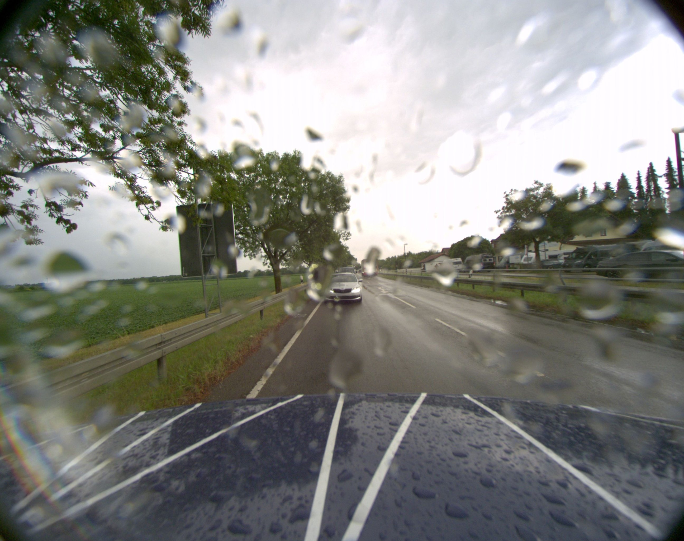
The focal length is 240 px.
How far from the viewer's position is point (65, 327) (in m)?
15.3

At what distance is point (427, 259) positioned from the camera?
219 feet

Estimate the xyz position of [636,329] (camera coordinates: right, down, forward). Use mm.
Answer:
(6887, 1328, 5647)

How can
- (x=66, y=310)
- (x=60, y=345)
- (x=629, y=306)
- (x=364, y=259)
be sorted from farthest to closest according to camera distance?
(x=364, y=259), (x=66, y=310), (x=60, y=345), (x=629, y=306)

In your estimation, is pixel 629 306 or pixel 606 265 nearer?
pixel 629 306

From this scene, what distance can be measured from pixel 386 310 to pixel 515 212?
3034cm

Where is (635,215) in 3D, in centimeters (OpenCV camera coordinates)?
(4889, -970, 4028)

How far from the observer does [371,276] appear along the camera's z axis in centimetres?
4452

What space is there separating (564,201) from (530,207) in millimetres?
2951

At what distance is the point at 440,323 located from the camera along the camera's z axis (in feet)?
23.2

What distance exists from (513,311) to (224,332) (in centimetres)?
937

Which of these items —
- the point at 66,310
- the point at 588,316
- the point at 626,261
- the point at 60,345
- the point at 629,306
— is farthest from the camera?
the point at 66,310

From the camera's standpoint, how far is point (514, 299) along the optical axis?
10.3m

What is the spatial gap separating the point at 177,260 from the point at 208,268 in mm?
1080

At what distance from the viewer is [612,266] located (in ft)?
43.5

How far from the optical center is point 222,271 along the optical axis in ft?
26.9

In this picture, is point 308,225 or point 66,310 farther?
point 66,310

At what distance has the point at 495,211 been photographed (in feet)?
98.5

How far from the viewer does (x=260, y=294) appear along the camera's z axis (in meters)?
31.1

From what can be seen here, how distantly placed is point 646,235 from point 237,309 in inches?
2452

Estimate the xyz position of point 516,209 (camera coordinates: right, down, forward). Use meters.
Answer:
(18.69, -6.89, 25.97)

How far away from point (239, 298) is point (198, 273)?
20637mm

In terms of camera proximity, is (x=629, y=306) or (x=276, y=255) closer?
(x=629, y=306)
